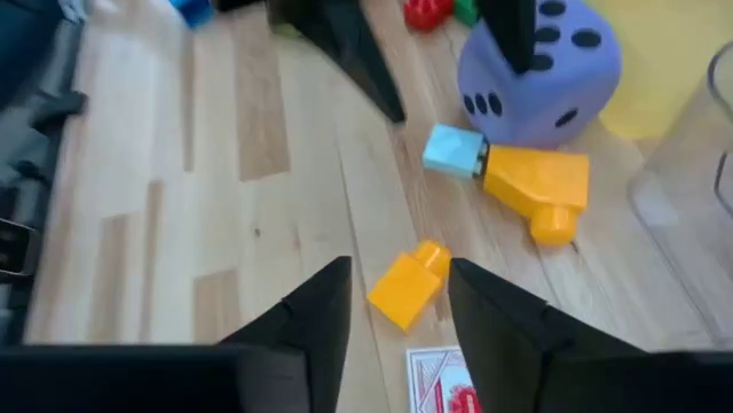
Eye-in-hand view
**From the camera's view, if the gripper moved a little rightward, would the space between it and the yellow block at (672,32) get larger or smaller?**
smaller

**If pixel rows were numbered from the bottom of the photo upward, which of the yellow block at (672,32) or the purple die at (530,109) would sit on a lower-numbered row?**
the purple die

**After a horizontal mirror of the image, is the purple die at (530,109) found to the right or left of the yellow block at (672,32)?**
right

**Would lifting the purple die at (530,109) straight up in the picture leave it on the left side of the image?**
no

